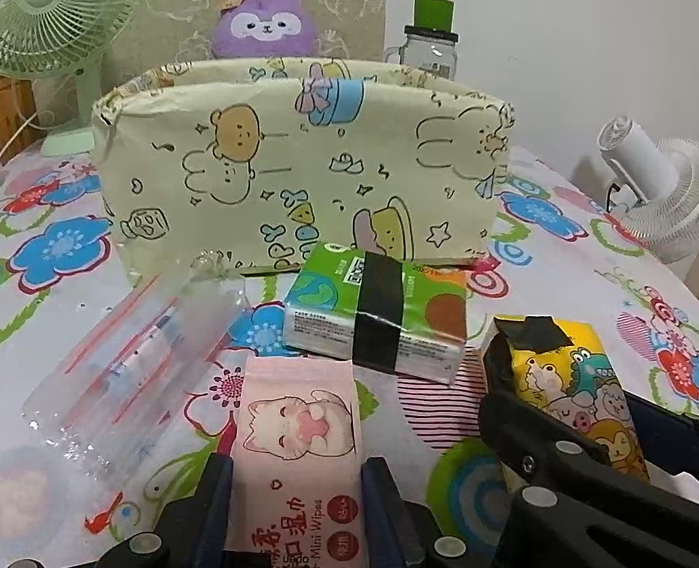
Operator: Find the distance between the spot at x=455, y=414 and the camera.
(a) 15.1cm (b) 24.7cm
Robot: a
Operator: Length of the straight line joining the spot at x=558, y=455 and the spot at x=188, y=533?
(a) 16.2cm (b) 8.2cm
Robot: b
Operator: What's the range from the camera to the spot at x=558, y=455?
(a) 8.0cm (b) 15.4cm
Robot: a
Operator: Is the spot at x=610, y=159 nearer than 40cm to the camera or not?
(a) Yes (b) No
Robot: b
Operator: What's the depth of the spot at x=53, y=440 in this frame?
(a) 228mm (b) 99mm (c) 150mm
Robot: b
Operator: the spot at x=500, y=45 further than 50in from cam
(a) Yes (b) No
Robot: b
